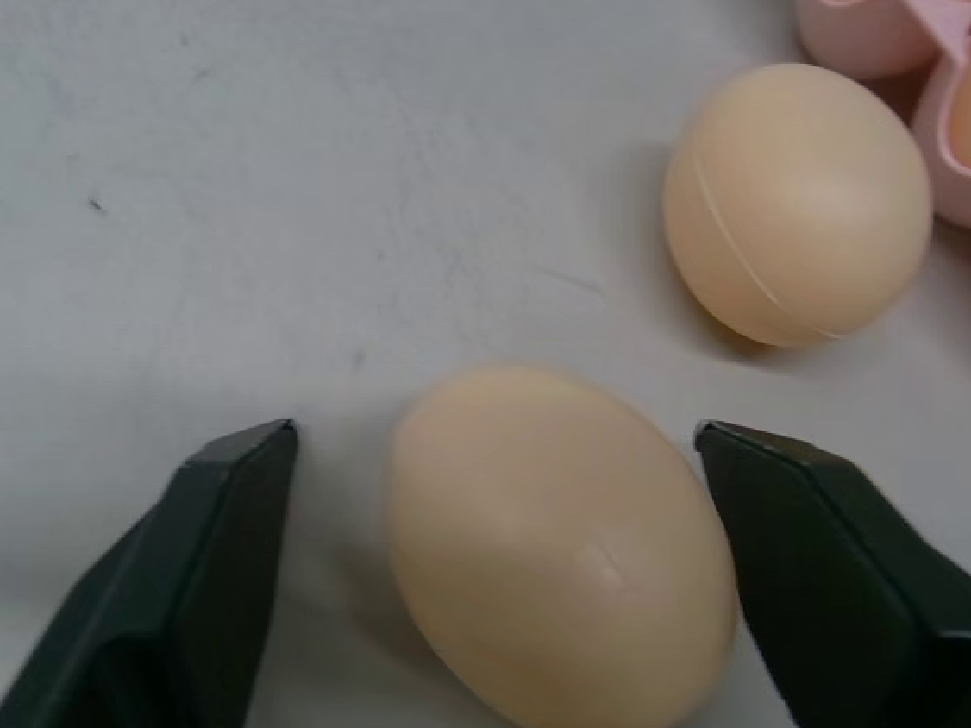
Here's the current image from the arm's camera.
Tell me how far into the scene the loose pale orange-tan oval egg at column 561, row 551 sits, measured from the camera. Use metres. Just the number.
0.073
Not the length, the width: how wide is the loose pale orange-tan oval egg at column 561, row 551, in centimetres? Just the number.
4.8
